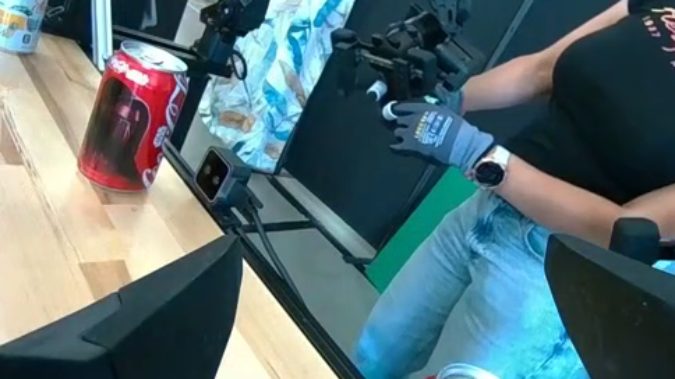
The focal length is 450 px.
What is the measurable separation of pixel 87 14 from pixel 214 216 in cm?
43.0

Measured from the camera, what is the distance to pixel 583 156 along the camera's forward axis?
564 mm

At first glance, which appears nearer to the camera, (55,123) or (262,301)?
(262,301)

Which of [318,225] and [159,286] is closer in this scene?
[159,286]

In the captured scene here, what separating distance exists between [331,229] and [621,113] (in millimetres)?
1979

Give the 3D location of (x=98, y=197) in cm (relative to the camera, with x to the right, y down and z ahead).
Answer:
(-20.4, 0.6, 39.4)

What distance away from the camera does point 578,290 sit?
0.303ft

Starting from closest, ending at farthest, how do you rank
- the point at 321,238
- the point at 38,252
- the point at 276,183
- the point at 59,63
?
1. the point at 38,252
2. the point at 59,63
3. the point at 321,238
4. the point at 276,183

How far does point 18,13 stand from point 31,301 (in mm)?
425

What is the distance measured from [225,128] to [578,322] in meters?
2.460

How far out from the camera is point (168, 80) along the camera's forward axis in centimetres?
38.3

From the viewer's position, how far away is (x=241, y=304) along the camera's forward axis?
0.354m

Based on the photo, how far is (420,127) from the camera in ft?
1.748

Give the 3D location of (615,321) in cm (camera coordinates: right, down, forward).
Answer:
(5.1, 2.4, 8.1)

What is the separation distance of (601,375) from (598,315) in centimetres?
1.2

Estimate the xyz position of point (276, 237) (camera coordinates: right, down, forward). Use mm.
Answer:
(-288, 230, 2190)

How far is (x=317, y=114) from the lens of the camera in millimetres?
2405

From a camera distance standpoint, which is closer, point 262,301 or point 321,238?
point 262,301

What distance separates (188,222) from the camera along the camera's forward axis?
1.380 ft

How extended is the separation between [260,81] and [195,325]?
2369 millimetres

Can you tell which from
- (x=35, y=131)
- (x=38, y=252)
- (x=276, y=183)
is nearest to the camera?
(x=38, y=252)

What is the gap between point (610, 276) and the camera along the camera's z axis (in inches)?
3.23

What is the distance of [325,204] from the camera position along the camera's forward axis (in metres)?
2.479
